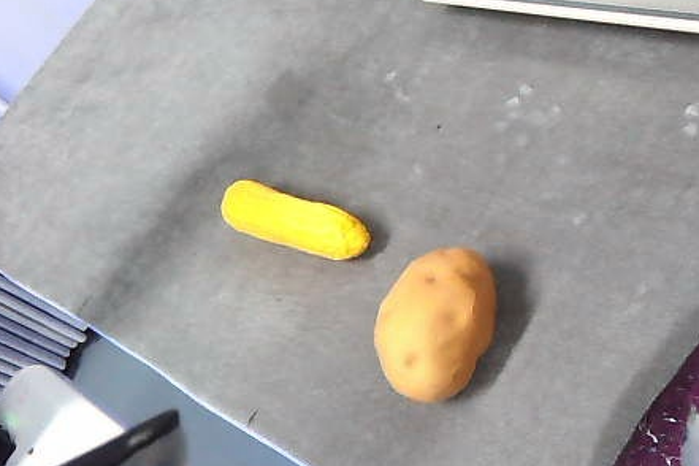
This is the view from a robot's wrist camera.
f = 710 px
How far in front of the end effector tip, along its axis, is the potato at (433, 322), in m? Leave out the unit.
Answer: 0.239
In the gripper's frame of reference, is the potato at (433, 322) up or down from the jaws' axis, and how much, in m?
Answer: 0.084 down
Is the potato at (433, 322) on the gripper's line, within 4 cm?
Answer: no
